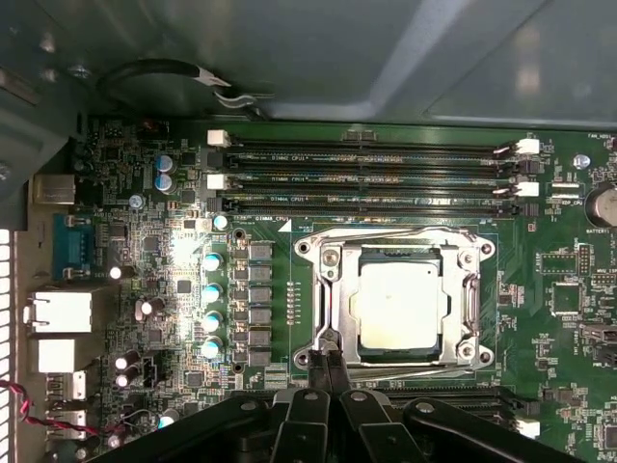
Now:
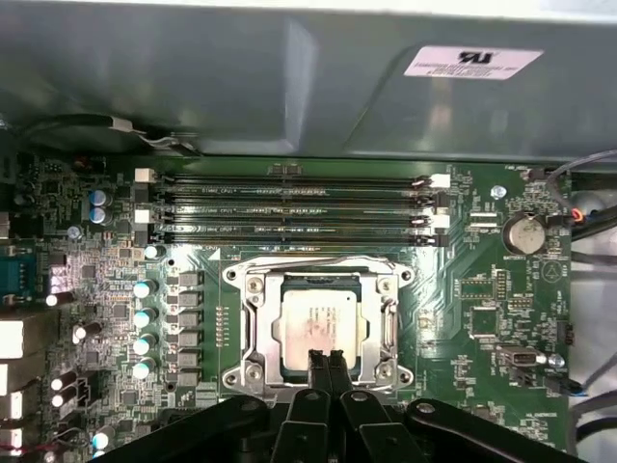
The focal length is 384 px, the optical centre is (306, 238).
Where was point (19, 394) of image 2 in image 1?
[82, 373]
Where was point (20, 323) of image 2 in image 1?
[88, 295]
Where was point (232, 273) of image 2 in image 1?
[304, 246]
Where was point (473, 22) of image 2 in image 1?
out of view
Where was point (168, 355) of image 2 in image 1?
[236, 334]
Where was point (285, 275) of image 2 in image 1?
[362, 247]
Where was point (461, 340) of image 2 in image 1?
[542, 318]
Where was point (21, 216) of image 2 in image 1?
[85, 181]
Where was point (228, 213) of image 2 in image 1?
[300, 182]
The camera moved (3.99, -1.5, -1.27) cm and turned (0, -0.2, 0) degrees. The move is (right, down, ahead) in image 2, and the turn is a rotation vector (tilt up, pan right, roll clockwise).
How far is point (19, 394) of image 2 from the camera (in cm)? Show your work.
Same point in image 1: (82, 373)
Lens distortion: small
Without the rotation = (82, 373) rotated by (0, 0.2, 0) degrees = (84, 373)
Disparity in x = 84 - 19 = 65 px
Pixels from centre = 84 - 306 = -222 px
Depth = (focal length × move right - pixels from centre × move ahead) / disparity = (384 × 3.99 - (-222) × (-1.27)) / 65 = (1532.16 - 281.94) / 65 = 1250.22 / 65 = 19.2 cm
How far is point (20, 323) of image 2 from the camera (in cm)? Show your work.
Same point in image 1: (88, 295)
Lens distortion: small
Without the rotation = (88, 295) rotated by (0, 0.2, 0) degrees = (90, 295)
Disparity in x = 90 - 20 = 70 px
Pixels from centre = 90 - 306 = -216 px
Depth = (focal length × move right - pixels from centre × move ahead) / disparity = (384 × 3.99 - (-216) × (-1.27)) / 70 = (1532.16 - 274.32) / 70 = 1257.84 / 70 = 18.0 cm
